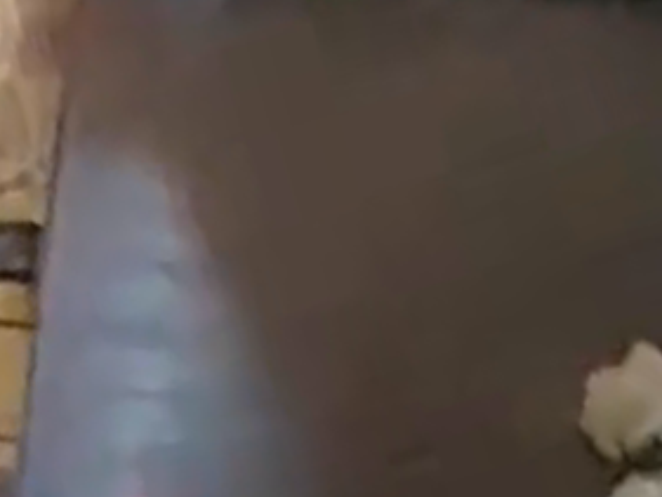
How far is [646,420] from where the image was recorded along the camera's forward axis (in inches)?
25.73

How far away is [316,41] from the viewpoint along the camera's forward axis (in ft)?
2.336

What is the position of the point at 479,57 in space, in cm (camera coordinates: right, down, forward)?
(5.6, -7.3, 70.7)

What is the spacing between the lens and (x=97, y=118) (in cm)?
70.2

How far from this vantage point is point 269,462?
26.73 inches

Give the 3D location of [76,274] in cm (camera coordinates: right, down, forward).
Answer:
(-9.7, 1.0, 69.7)

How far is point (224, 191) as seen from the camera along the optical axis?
0.703 meters

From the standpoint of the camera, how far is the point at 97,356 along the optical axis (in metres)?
0.694

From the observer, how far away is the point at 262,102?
708 mm

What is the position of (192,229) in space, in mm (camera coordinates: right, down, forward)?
(-53, -7, 700)

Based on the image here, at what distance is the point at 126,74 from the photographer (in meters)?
0.708

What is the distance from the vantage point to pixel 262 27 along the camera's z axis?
715mm

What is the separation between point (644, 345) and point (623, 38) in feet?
0.407
